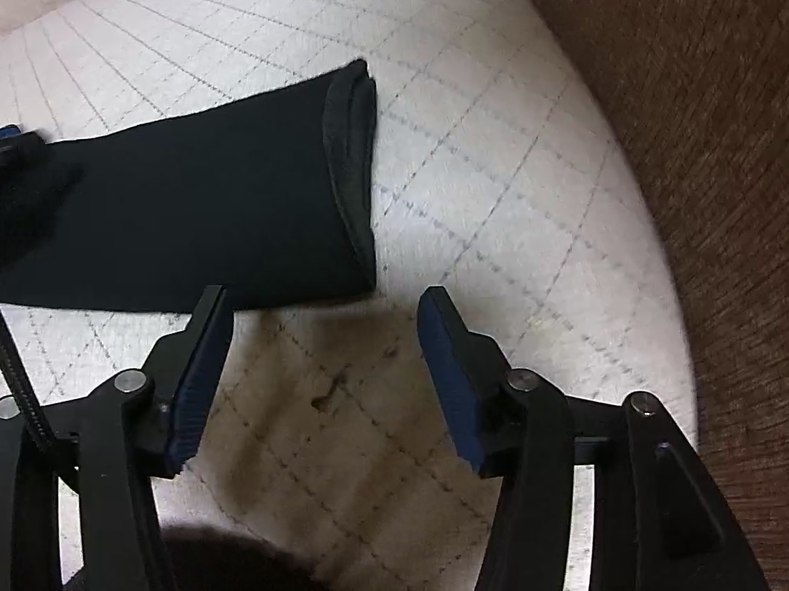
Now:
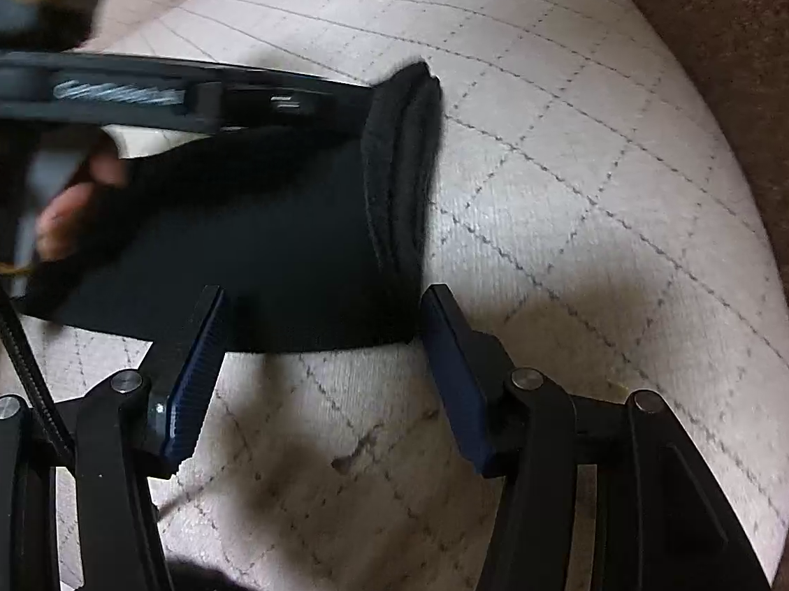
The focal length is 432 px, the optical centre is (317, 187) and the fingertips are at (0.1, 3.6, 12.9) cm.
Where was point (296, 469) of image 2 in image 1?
[279, 413]
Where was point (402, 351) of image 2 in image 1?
[362, 303]
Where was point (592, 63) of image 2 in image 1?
[506, 76]
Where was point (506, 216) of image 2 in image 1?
[438, 196]
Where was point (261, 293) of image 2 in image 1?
[235, 265]
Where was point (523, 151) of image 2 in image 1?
[449, 145]
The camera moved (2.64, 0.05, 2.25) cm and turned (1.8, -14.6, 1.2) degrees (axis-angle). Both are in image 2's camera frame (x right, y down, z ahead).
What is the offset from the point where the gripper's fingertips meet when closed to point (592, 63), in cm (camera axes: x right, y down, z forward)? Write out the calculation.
Match in image 1: (506, 76)
Lens distortion: too large to triangulate
Depth: about 15.3 cm
Right of the camera: about 11.9 cm
Down from the camera: about -5.3 cm
Offset = (right, down, depth) - fingertips = (11.9, -5.3, 15.3) - (0.1, 3.6, 12.9) = (11.8, -8.9, 2.4) cm
If I closed now, would that point be between the fingertips? no
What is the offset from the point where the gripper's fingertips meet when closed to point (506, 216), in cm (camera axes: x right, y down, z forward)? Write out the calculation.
Match in image 1: (438, 196)
Lens distortion: too large to triangulate
Depth: about 13.2 cm
Right of the camera: about 6.2 cm
Down from the camera: about 1.0 cm
Offset = (right, down, depth) - fingertips = (6.2, 1.0, 13.2) - (0.1, 3.6, 12.9) = (6.1, -2.6, 0.3) cm
If I closed now, would that point be between the fingertips? no
